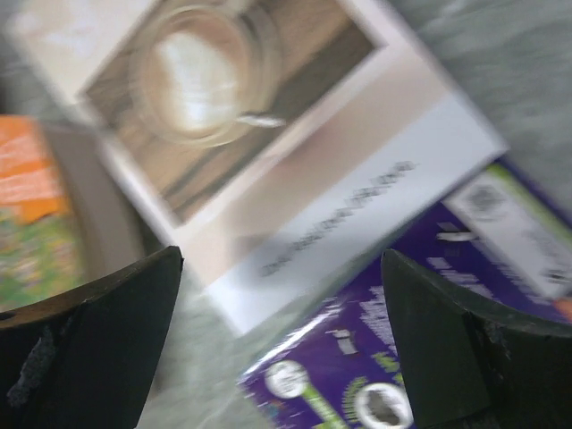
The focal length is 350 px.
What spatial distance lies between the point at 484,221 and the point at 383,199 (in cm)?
5.6

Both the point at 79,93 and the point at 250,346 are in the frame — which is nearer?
the point at 79,93

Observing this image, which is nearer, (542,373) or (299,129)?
(542,373)

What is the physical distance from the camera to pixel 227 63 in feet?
0.555

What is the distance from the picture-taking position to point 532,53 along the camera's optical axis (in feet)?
0.574

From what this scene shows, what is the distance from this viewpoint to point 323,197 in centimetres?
16.6

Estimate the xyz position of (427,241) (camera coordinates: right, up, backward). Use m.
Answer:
(0.069, -0.015, -0.180)

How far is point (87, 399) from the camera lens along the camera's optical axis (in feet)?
0.274

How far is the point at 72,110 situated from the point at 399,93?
0.175m

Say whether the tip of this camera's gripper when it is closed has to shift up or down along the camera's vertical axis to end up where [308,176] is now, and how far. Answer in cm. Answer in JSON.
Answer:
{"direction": "up", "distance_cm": 3.6}

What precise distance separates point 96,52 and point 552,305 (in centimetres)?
26.6

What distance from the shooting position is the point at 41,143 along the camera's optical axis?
0.175 metres

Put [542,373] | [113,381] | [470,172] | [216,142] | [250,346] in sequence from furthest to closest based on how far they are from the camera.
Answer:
[250,346] → [216,142] → [470,172] → [113,381] → [542,373]

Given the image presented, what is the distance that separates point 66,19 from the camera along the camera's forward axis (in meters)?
0.188

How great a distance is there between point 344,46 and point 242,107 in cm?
5.5

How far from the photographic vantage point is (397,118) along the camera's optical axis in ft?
0.503

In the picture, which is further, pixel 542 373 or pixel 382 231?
pixel 382 231

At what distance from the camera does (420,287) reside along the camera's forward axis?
10.4 cm

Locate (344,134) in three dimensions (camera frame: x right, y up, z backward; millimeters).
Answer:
(23, 36, -160)

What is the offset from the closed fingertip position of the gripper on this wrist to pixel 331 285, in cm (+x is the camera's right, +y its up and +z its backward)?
(2.7, -2.3, -5.3)

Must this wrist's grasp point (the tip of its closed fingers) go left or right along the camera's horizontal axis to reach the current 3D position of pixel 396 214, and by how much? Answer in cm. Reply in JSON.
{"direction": "right", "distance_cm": 5.2}

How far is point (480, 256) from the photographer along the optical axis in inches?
6.86

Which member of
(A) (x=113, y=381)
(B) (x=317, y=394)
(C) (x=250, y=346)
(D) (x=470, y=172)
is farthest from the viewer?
(C) (x=250, y=346)

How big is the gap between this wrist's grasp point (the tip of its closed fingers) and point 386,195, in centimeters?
5.5

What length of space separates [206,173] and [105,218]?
0.071 meters

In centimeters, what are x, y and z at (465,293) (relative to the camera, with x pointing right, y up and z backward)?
(4.7, -2.2, -9.5)

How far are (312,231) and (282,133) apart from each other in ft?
0.160
